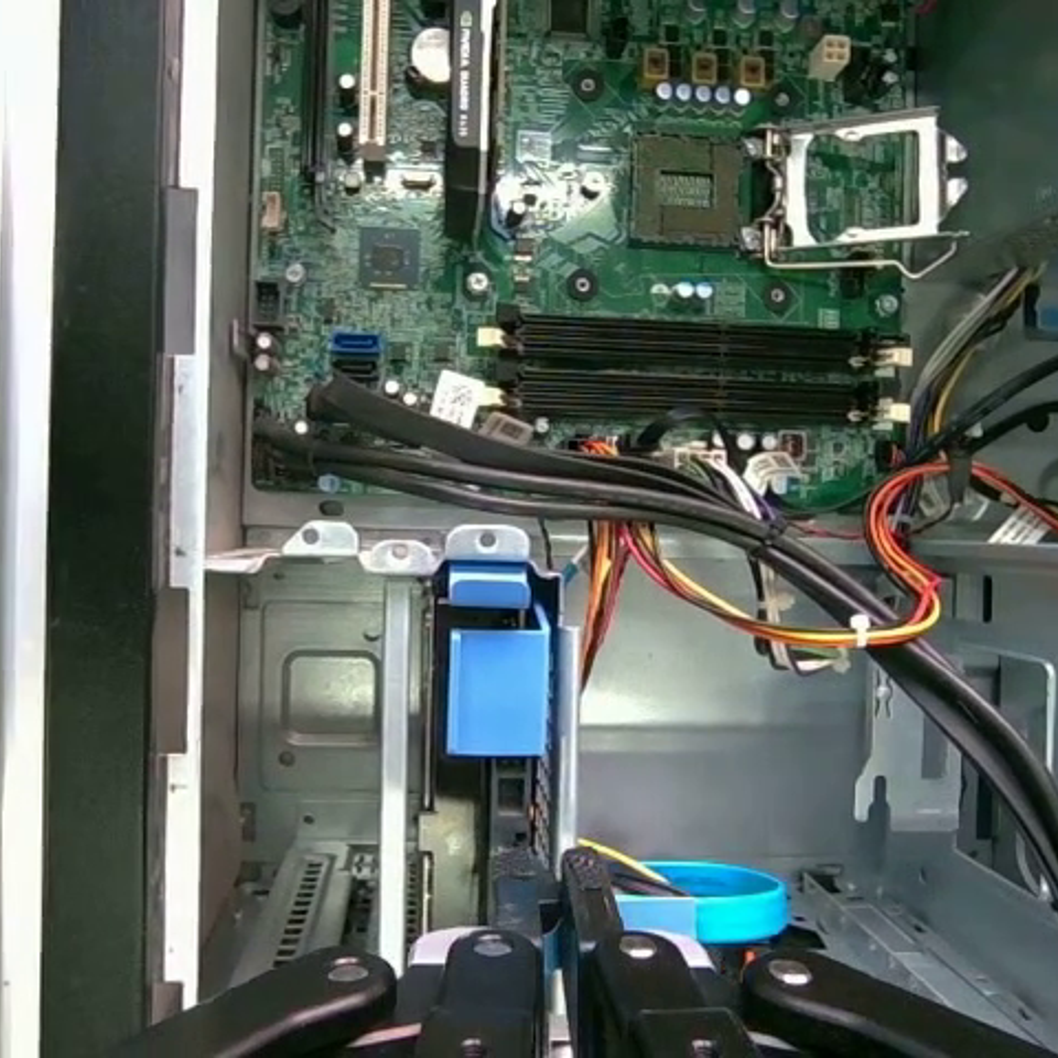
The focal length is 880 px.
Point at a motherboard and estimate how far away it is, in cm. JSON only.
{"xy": [512, 197], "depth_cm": 32.4}
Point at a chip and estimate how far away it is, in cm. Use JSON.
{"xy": [391, 252], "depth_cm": 31.9}
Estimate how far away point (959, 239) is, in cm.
31.2
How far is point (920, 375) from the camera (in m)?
0.340
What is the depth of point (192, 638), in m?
0.169
